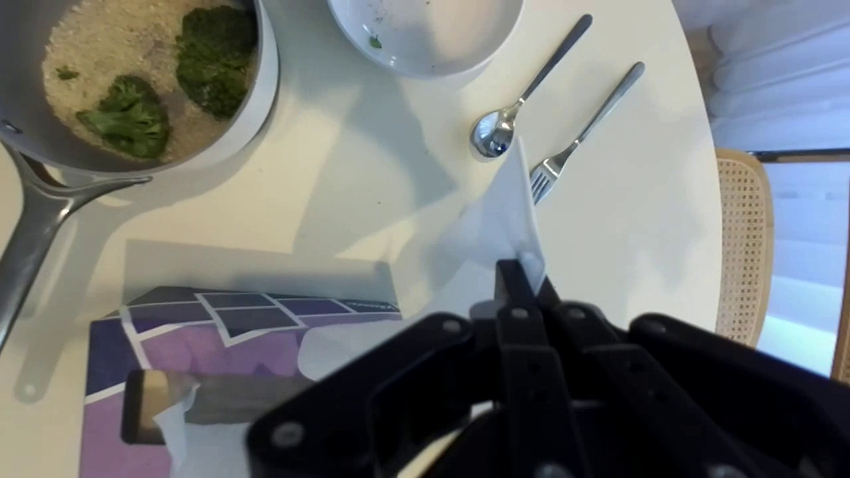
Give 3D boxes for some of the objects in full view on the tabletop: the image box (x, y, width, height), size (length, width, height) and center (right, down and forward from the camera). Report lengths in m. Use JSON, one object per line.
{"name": "silver spoon", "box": [470, 14, 122, 147], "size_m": [0.180, 0.036, 0.024], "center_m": [0.112, -0.150, 0.484]}

